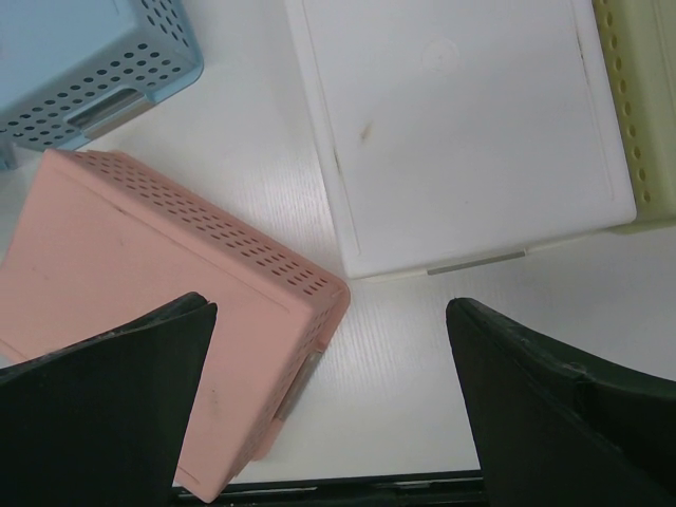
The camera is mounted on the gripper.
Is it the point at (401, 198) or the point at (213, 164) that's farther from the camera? point at (213, 164)
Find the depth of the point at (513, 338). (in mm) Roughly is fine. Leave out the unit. 99
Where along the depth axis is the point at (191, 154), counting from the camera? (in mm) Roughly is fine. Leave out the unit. 405
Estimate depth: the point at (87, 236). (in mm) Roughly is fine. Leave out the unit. 338
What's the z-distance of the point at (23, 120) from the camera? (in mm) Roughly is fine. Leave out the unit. 372
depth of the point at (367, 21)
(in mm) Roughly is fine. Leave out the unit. 281
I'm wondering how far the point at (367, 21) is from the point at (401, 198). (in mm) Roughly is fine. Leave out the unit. 123
